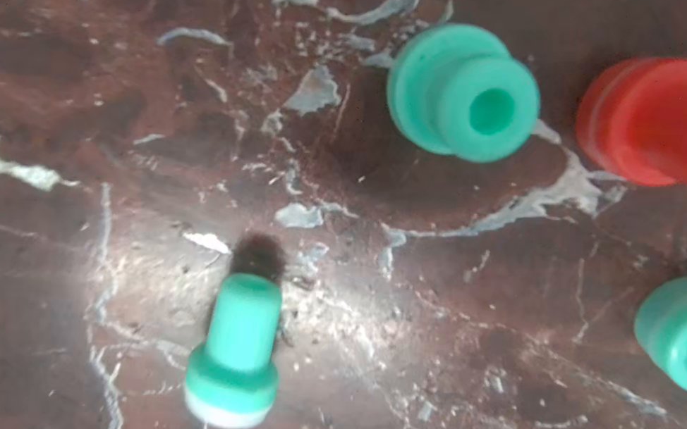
How far is the teal stamp near (231,349) located from point (273,334), in mm? Digits only. 12
How distant is point (314,138) from point (335,177), in mm? Digits only. 12
What's the z-distance of the teal stamp near (231,349) from the camera, in mm? Digits only. 124
Find the depth of point (291,315). (Unit: mm) Digits only. 143
Please tell me the depth of point (273,334) as seen from the camera. (Unit: mm) Digits only. 129
How far away does point (410,199) sit from the point where this was shot, in mm? Digits only. 133
Which of these two is further from the camera: point (335,177), point (453,89)? point (335,177)
How far off is point (658,20) from whoever took this picture, in mm? Digits only. 121
